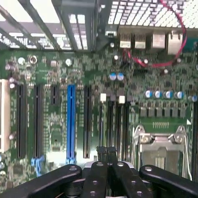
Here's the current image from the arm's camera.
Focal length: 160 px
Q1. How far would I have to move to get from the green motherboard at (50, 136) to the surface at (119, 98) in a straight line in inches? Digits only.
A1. 3.9

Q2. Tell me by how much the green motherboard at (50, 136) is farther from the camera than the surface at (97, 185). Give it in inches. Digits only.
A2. 5.0

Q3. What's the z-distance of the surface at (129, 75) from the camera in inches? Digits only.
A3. 8.3

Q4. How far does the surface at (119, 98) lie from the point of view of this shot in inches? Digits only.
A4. 7.6

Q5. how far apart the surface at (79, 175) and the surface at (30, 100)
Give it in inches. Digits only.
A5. 5.5

